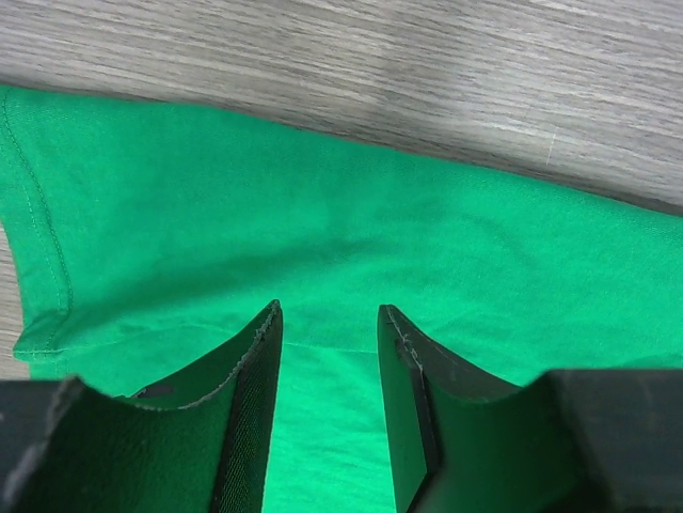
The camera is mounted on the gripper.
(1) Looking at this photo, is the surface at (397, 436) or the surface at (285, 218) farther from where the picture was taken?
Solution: the surface at (285, 218)
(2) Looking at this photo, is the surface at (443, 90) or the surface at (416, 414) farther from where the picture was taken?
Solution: the surface at (443, 90)
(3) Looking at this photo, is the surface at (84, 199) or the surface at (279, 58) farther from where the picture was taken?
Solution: the surface at (84, 199)
